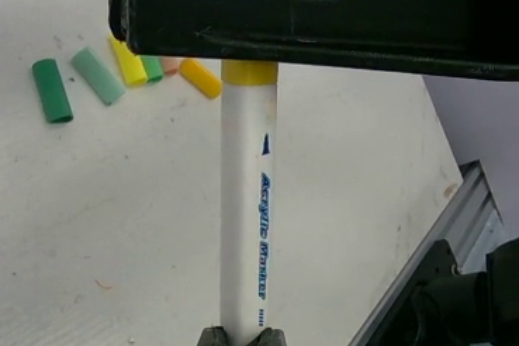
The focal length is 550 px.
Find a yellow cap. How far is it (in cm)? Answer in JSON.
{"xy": [238, 72], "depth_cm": 12.2}
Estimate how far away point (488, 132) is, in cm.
70.6
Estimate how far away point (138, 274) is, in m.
0.296
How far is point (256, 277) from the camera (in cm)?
14.0
